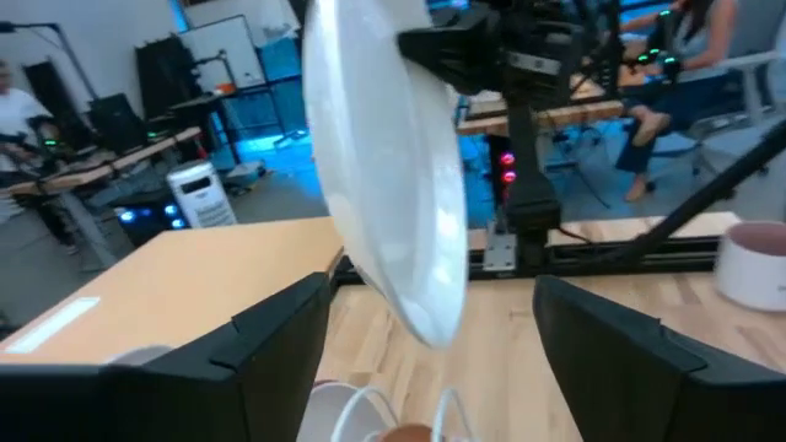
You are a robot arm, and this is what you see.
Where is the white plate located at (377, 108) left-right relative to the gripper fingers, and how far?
Left: 2.3 centimeters.
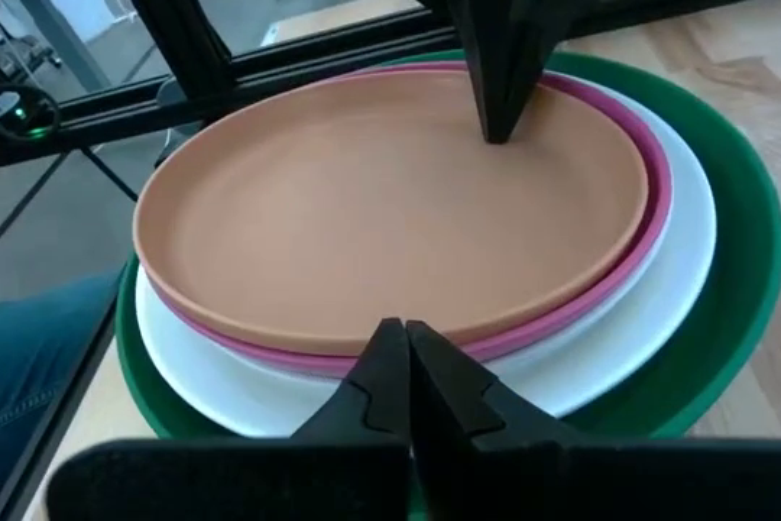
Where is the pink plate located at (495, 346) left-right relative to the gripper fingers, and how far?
Right: 2.6 centimeters.
